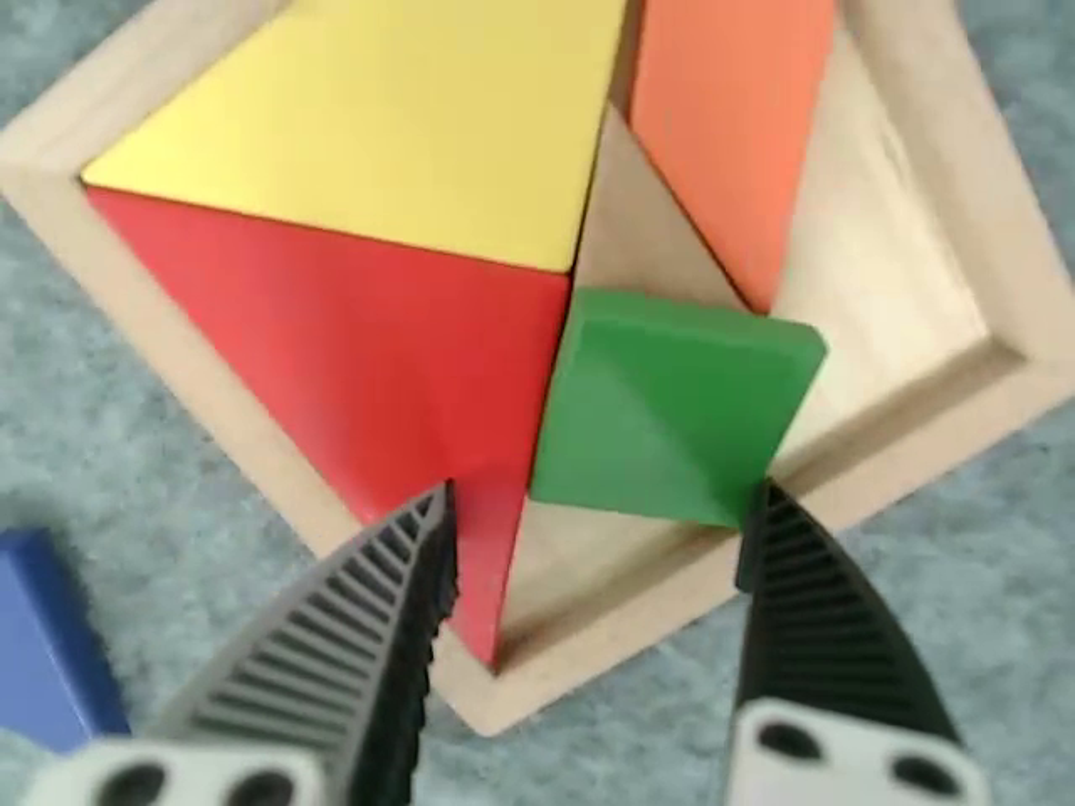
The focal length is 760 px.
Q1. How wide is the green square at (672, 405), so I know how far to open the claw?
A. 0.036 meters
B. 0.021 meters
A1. A. 0.036 meters

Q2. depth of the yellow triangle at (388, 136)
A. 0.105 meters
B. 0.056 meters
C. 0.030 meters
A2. A. 0.105 meters

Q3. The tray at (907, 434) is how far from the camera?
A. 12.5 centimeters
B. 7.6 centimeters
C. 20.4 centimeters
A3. A. 12.5 centimeters

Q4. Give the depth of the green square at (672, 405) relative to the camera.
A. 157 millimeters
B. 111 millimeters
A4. B. 111 millimeters

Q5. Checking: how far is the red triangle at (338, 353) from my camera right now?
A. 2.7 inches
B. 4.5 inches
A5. B. 4.5 inches

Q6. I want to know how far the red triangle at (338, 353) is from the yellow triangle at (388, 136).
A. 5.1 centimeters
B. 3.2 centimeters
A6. B. 3.2 centimeters

